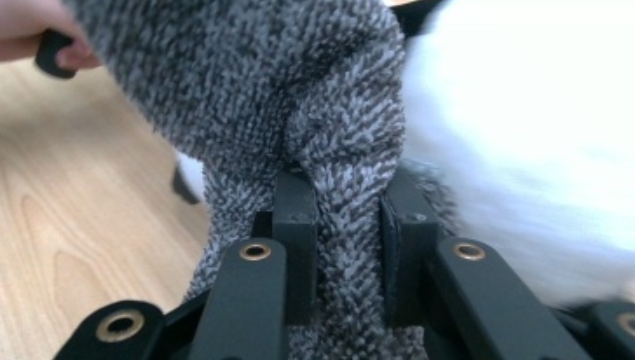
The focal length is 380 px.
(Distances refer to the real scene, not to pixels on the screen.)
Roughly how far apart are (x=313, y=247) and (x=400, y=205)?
2.0 centimetres

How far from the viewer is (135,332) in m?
0.06

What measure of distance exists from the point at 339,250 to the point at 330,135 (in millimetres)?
25

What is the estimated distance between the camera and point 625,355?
5.3 centimetres

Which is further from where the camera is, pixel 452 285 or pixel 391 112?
pixel 391 112

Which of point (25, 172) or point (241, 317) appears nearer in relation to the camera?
point (241, 317)

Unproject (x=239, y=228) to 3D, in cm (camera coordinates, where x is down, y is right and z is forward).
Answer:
(1.2, -2.0, 9.7)

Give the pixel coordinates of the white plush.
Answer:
[541, 124]

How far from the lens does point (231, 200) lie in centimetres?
9.7

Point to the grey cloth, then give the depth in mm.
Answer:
(349, 222), 81 mm

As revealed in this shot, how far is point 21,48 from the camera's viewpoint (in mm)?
217

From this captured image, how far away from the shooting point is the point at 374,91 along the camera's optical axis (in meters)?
0.08

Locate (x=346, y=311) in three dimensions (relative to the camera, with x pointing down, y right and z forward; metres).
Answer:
(0.027, 0.006, 0.079)

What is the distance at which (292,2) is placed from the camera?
75 mm

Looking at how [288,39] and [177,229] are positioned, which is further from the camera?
[177,229]

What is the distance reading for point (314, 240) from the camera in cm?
7.6

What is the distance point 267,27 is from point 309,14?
0.02 meters

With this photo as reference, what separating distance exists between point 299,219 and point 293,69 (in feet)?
0.10

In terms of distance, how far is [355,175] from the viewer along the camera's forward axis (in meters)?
0.08
